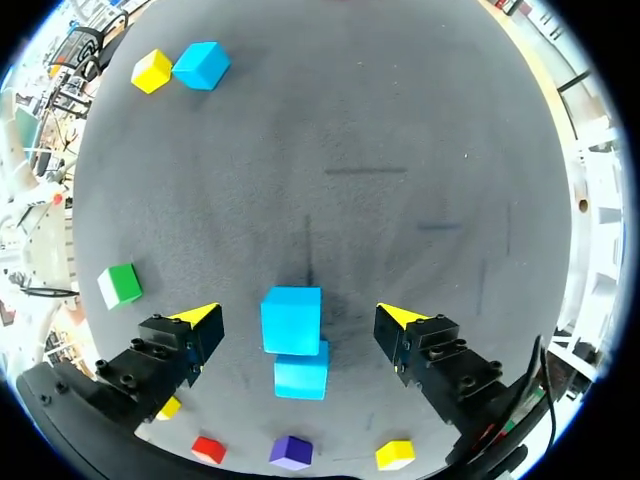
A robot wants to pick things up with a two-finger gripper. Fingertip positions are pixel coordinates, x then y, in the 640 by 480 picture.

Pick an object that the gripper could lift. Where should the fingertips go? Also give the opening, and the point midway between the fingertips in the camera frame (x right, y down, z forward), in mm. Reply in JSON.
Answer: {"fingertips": [[255, 309], [338, 313]], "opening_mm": 50, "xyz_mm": [-6, 47, 119]}

